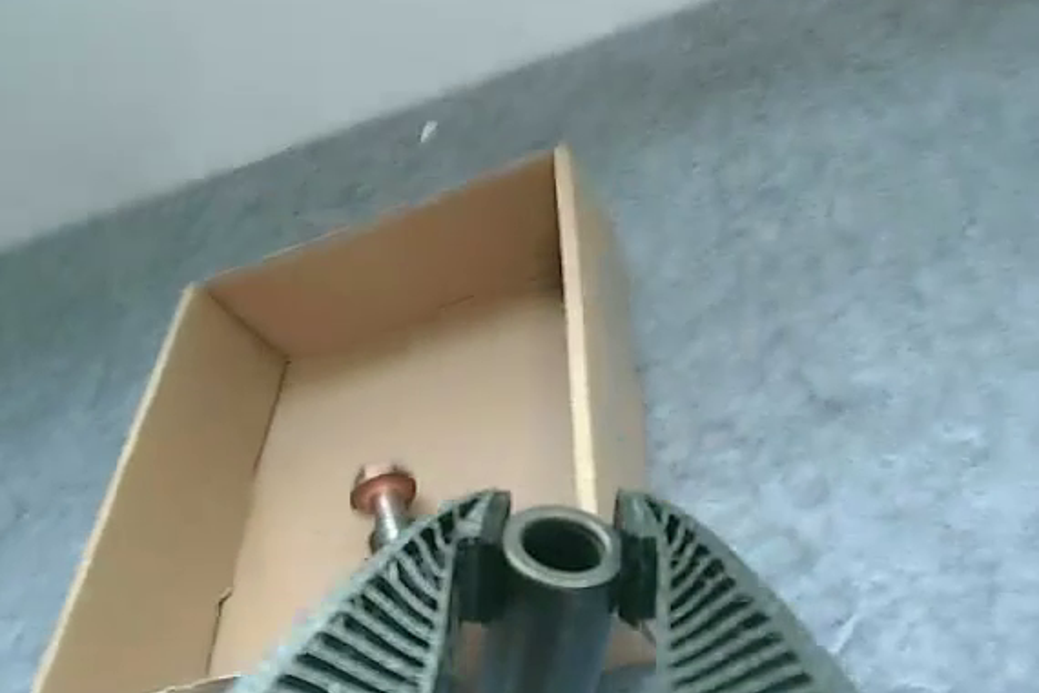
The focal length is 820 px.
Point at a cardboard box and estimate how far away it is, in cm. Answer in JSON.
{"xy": [447, 336], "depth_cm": 31.4}
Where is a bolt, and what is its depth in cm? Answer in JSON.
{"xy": [383, 495], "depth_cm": 25.6}
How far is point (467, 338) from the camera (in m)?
0.31
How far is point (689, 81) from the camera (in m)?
0.36
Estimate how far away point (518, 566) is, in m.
0.11
